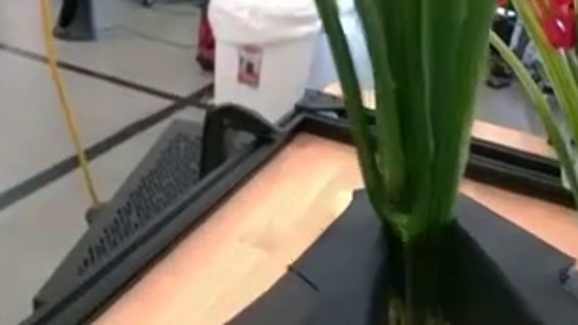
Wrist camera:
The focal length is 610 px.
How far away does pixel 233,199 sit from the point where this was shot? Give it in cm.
Approximately 53.1 cm.

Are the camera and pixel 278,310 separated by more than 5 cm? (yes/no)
Yes.

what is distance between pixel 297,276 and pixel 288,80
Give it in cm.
Approximately 243.9 cm.

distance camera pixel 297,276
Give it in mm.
Approximately 74 mm.

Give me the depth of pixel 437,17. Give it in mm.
Approximately 83 mm.

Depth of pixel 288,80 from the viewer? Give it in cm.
Approximately 248.8 cm.

